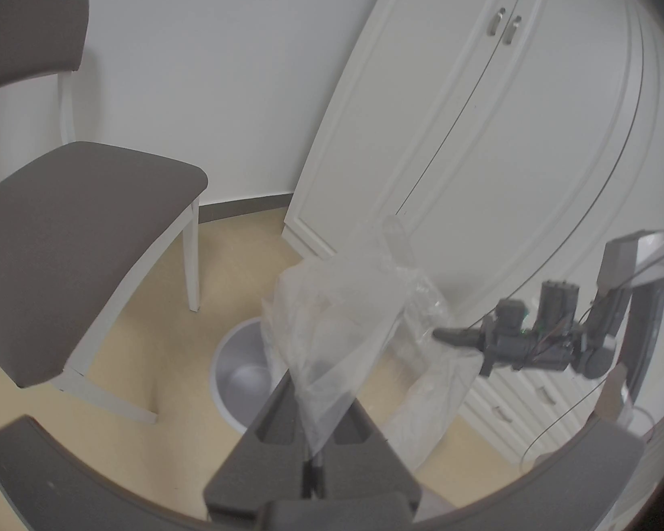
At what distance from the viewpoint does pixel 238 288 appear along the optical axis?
68.2 centimetres

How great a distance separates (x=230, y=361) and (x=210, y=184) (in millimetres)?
674

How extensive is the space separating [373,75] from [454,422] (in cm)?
123.7

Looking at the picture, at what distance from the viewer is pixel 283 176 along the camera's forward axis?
3.271 ft

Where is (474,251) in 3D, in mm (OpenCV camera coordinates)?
(389, -36, 516)

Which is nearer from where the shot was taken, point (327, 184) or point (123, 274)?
point (123, 274)

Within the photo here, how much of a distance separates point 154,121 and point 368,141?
0.65 meters

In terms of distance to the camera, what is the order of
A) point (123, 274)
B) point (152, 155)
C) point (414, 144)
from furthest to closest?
point (414, 144), point (152, 155), point (123, 274)

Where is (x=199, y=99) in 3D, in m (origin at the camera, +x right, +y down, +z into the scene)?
(-0.396, -0.510, 0.448)

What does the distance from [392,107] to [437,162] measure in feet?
0.67

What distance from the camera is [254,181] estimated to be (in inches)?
34.60

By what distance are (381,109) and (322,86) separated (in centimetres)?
41.7

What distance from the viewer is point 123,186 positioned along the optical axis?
0.612ft

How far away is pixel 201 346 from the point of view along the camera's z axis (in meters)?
0.50

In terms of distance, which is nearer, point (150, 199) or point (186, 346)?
point (150, 199)

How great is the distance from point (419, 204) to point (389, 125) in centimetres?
24.6

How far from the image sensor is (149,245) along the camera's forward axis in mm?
182

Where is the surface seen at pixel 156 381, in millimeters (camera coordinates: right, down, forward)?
(-432, 300, 379)

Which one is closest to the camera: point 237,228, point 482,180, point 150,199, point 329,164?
point 150,199

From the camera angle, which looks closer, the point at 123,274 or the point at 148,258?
the point at 123,274

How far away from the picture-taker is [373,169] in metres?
0.60

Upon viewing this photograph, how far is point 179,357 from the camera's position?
44.8 cm

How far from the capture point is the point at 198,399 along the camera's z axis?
0.41 metres
